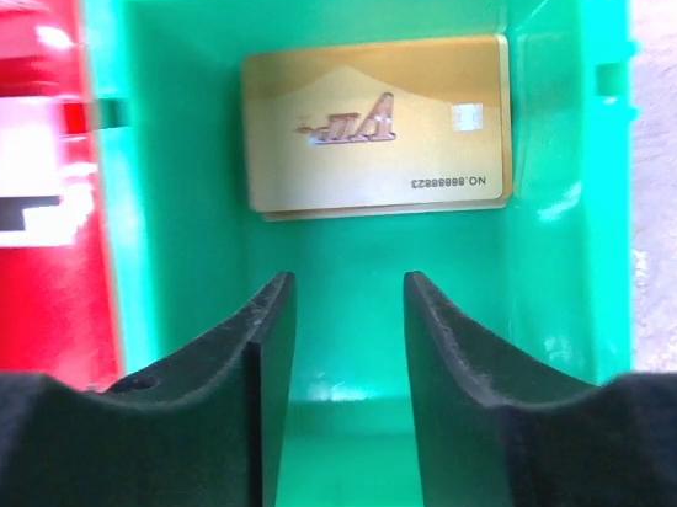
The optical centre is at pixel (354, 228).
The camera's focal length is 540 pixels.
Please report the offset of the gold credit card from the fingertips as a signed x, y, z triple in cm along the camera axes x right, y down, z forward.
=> (1.0, -5.2, 3.2)
